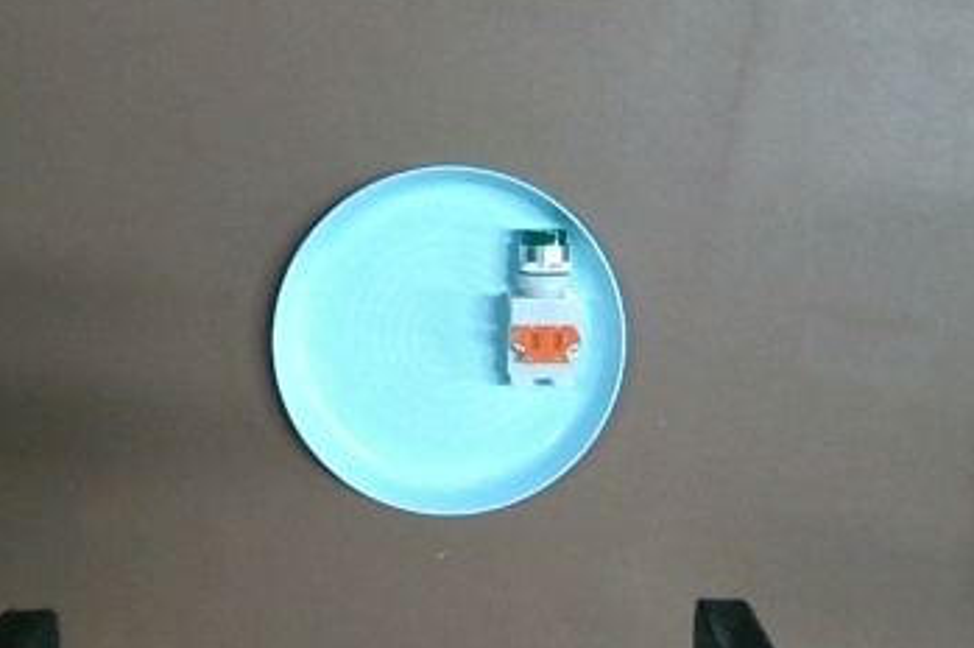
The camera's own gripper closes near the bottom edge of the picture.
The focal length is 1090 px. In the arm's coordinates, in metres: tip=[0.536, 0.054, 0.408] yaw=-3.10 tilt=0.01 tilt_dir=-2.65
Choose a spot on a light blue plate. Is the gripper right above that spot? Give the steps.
Light blue plate: pixel (392, 305)
Where the gripper would land: (427, 271)
Error right in the picture ≈ -0.020 m
Error up in the picture ≈ -0.018 m
Picture right, in the arm's axes = (cos(yaw), sin(yaw)) = (cos(-3.10), sin(-3.10)) = (-0.999, -0.042)
Picture up, in the arm's axes = (-sin(yaw), cos(yaw)) = (0.042, -0.999)
Move = error right * picture right + error up * picture up = -0.020 * (-0.999, -0.042) + (-0.018) * (0.042, -0.999) = (0.019, 0.019) m
Target = tip + move = (0.536, 0.054) + (0.019, 0.019) = (0.555, 0.073) m
Length of the move = sqrt(0.019^2 + 0.019^2) = 0.027 m
Lined up (within 0.02 m)? 0.027 >= 0.02, so no
